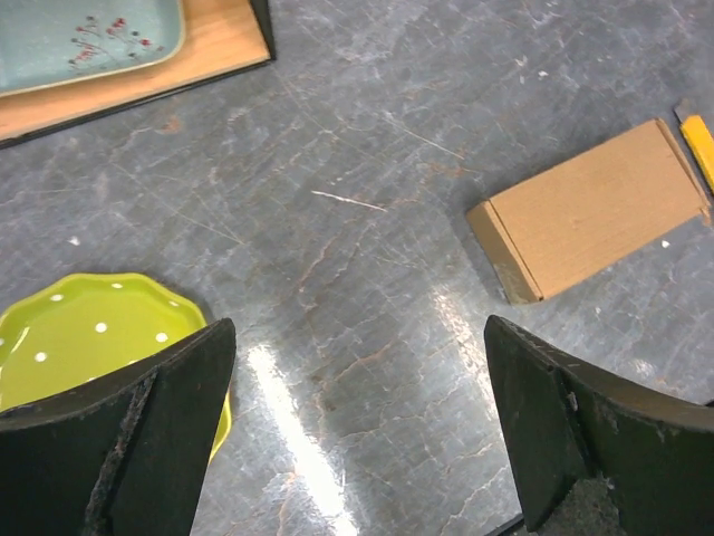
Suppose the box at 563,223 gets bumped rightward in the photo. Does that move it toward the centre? No.
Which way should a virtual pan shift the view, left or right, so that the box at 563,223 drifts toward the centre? Right.
